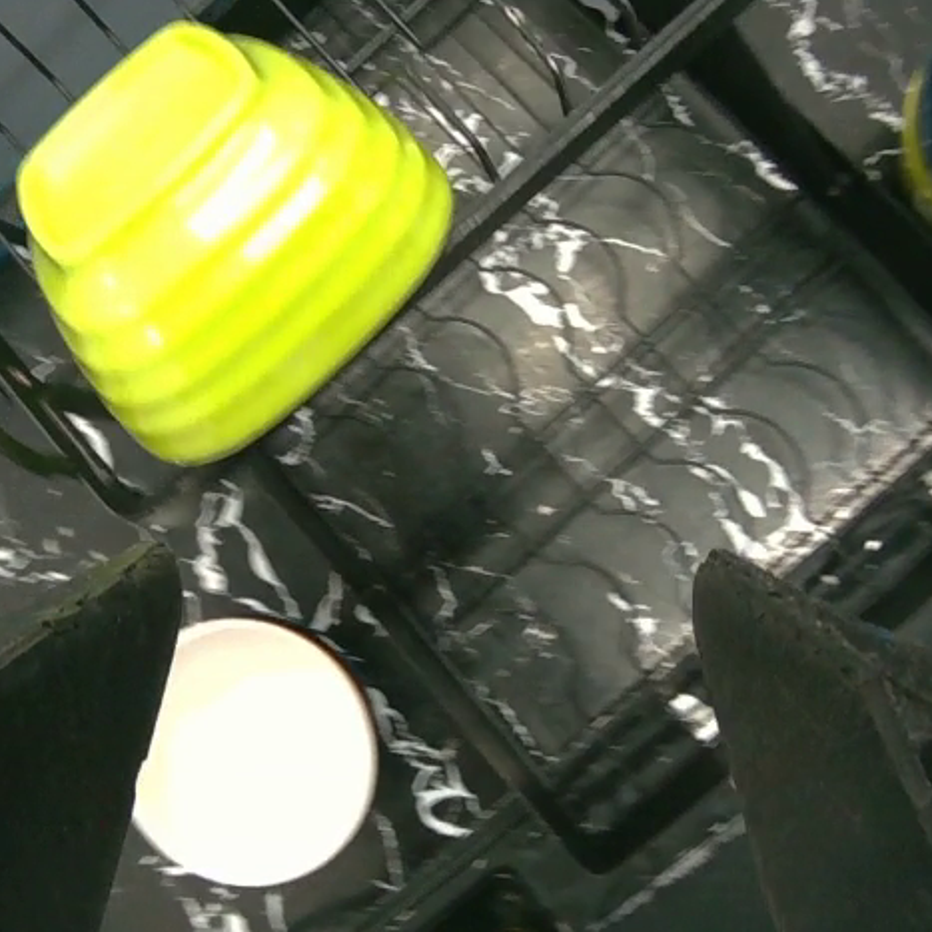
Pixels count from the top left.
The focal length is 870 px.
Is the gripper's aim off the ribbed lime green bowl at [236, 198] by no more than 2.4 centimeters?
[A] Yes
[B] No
[B] No
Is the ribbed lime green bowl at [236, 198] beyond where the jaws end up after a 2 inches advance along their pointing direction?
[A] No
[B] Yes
[B] Yes
